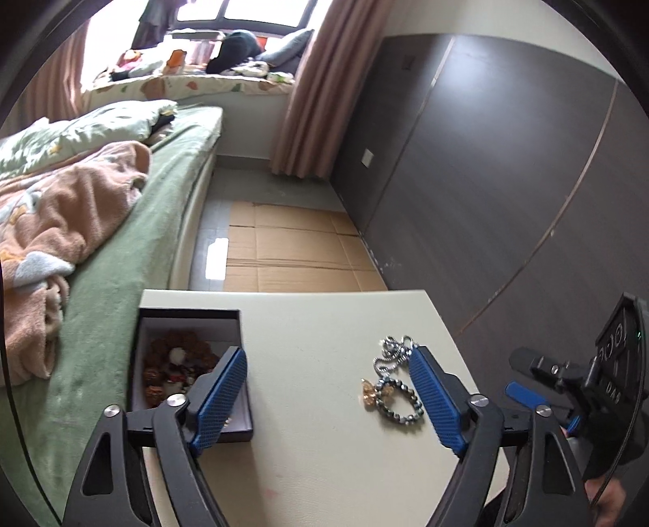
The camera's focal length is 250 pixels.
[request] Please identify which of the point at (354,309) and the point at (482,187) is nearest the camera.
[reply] the point at (354,309)
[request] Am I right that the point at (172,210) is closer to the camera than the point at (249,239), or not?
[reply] yep
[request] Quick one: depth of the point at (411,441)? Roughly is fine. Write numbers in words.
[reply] two hundred twenty-nine millimetres
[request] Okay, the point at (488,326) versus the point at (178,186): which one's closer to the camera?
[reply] the point at (178,186)
